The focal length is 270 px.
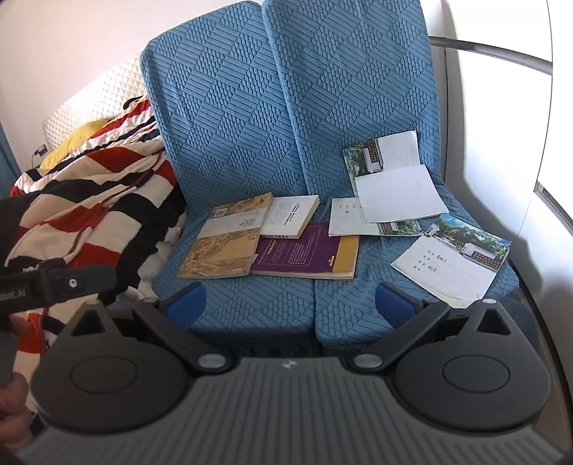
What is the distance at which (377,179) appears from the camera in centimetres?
61.5

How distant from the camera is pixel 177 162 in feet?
2.10

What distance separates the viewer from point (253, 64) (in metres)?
0.50

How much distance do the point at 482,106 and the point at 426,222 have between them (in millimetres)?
304

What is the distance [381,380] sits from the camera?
5.0 centimetres

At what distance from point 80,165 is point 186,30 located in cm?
49.7

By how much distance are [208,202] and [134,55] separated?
1220 mm

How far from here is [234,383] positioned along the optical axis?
5.0 cm

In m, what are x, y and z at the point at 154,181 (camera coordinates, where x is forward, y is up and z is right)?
(0.652, 0.117, -0.382)

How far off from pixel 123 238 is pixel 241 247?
0.27 meters

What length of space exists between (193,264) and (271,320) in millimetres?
244

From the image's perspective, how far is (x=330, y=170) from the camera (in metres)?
0.61

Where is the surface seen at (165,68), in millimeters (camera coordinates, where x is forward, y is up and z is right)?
(503, 378, -307)

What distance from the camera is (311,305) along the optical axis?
440mm

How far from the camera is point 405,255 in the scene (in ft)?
1.55

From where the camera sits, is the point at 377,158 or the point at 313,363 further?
the point at 377,158

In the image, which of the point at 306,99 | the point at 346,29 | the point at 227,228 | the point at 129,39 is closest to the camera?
the point at 346,29

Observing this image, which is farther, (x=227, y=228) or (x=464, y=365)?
(x=227, y=228)

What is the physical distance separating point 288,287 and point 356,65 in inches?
18.18

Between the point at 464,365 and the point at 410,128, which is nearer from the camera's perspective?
the point at 464,365

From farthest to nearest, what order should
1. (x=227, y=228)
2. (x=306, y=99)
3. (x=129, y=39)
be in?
1. (x=129, y=39)
2. (x=227, y=228)
3. (x=306, y=99)

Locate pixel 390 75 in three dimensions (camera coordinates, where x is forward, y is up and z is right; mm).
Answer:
(463, 312, 205)

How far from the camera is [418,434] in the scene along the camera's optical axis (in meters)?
0.03
